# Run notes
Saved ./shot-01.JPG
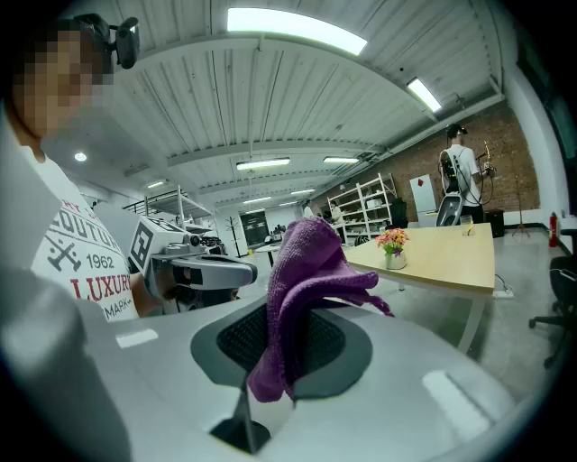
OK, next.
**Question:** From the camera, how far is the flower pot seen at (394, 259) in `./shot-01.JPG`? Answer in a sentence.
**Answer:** The range from the camera to the flower pot seen at (394, 259) in `./shot-01.JPG` is 0.57 m.

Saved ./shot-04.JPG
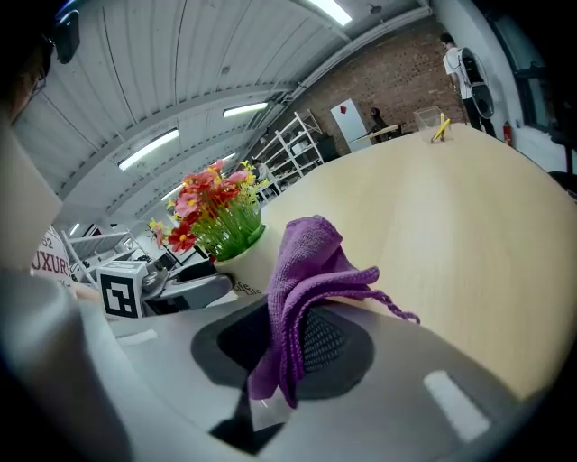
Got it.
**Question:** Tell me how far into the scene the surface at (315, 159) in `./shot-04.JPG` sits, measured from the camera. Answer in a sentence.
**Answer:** The surface at (315, 159) in `./shot-04.JPG` sits 3.95 m from the camera.

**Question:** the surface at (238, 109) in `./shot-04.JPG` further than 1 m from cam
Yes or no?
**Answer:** yes

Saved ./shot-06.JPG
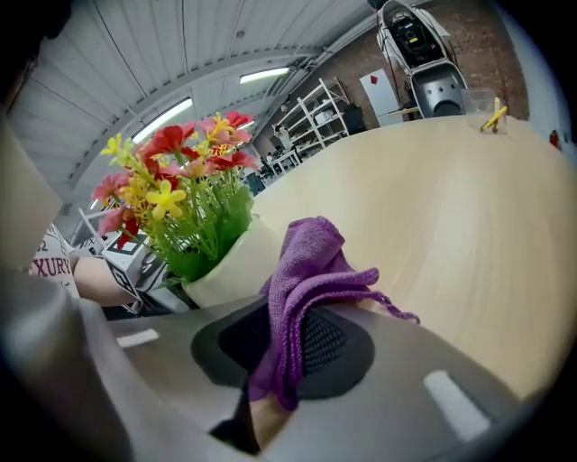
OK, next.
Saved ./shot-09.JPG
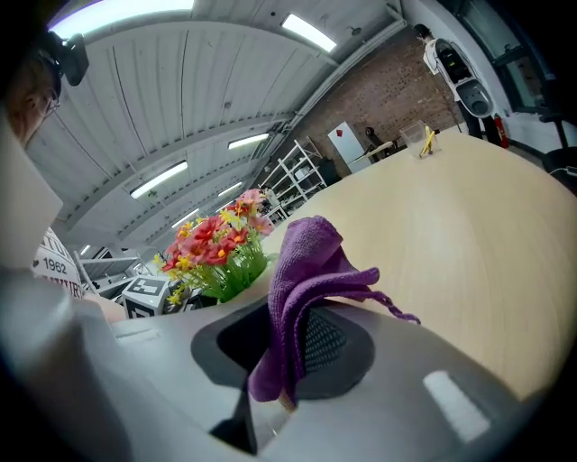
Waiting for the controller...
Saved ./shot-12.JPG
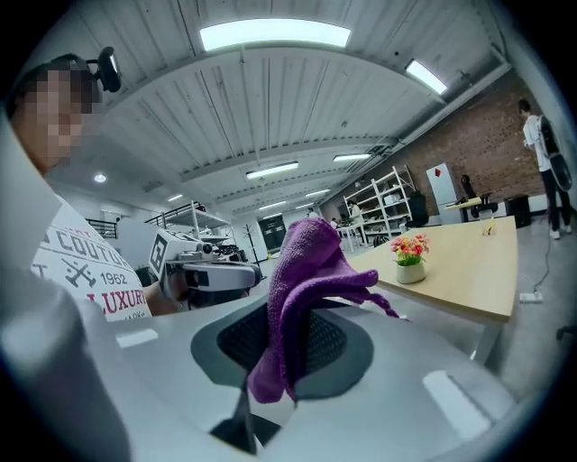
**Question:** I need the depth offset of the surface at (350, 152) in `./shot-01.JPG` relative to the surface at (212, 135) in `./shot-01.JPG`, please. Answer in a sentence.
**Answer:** Depth-wise, the surface at (350, 152) in `./shot-01.JPG` exceeds the surface at (212, 135) in `./shot-01.JPG` by 1.83 m.

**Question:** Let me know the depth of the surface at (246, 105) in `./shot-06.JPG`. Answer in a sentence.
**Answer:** In camera coordinates, the surface at (246, 105) in `./shot-06.JPG` has a depth of 3.28 m.

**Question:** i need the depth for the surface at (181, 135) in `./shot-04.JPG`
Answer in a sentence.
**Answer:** The camera's distance to the surface at (181, 135) in `./shot-04.JPG` comes out to 2.37 m.

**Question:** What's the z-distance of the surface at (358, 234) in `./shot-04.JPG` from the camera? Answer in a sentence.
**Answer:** The surface at (358, 234) in `./shot-04.JPG` appears at a camera distance of 0.20 m.

